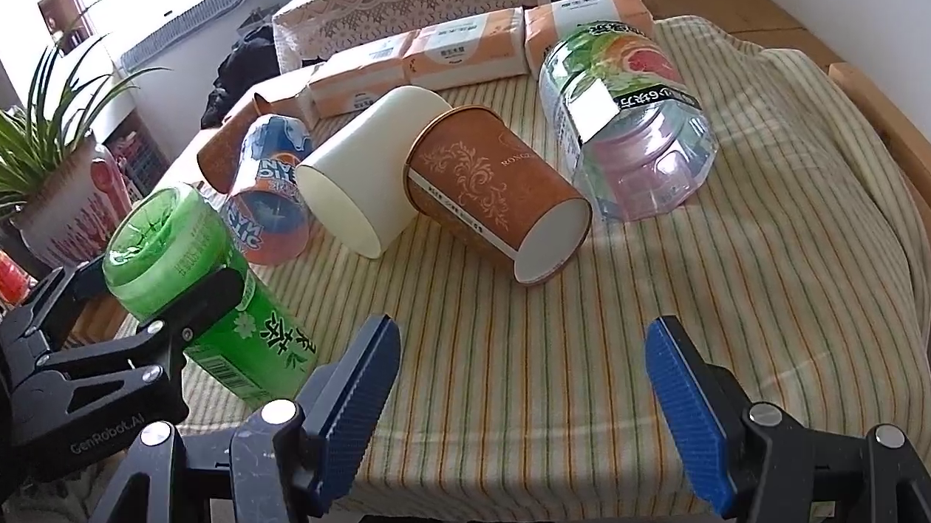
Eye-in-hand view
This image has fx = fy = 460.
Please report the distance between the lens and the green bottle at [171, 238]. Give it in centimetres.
I'd estimate 14.5 cm.
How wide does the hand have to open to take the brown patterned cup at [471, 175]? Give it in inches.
Maybe 2.2 in.
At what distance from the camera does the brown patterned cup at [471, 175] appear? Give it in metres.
Depth: 0.222 m.
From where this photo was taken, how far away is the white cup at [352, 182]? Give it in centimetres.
Estimated at 23.6 cm.
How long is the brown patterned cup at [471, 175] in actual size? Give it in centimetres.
10.3 cm.
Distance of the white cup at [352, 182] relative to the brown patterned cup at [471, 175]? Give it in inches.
It comes to 2.7 in.
